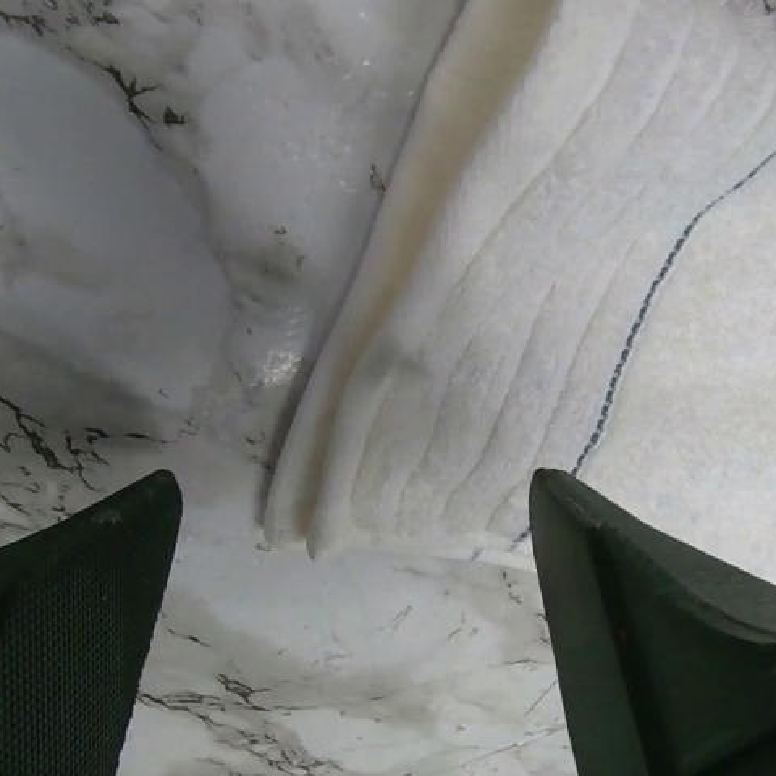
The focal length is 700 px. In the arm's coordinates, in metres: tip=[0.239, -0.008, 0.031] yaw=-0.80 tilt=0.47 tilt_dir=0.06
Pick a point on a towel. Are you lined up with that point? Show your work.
Towel: pixel (707, 295)
Spot straight below the gripper: (324, 425)
Offset right in the picture ≈ 0.101 m
Offset up in the picture ≈ 0.023 m
Picture right, in the arm's axes = (cos(yaw), sin(yaw)) = (cos(-0.80), sin(-0.80)) = (0.697, -0.717)
Picture up, in the arm's axes = (-sin(yaw), cos(yaw)) = (0.717, 0.697)
Move = offset right * picture right + offset up * picture up = 0.101 * (0.697, -0.717) + 0.023 * (0.717, 0.697) = (0.087, -0.056) m
New position = tip + move = (0.239, -0.008) + (0.087, -0.056) = (0.326, -0.064) m
Distance to move = sqrt(0.087^2 + (-0.056)^2) = 0.103 m
Lined up (within 0.02 m)? 0.103 >= 0.02, so no
